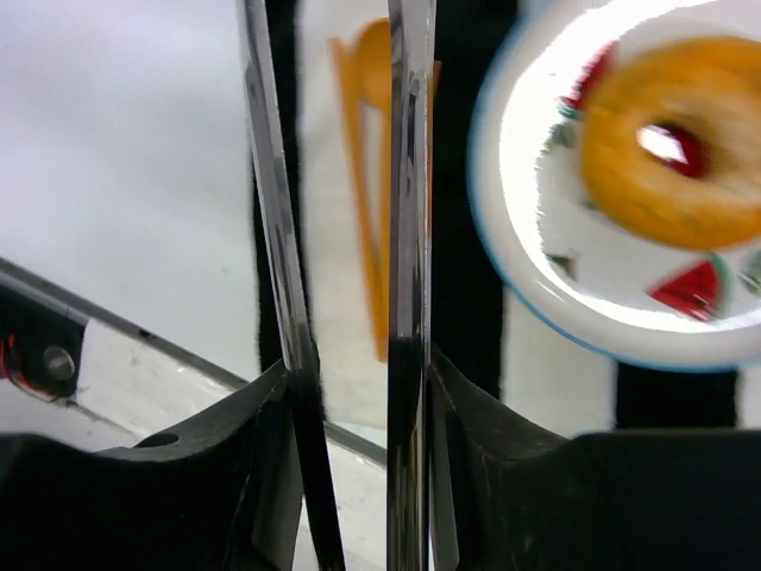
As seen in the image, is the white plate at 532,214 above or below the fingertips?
The white plate at 532,214 appears above the fingertips in the image.
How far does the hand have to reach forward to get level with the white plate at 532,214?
Around 10.7 centimeters to go.
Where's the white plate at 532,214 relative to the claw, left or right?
Going by the photo, right.
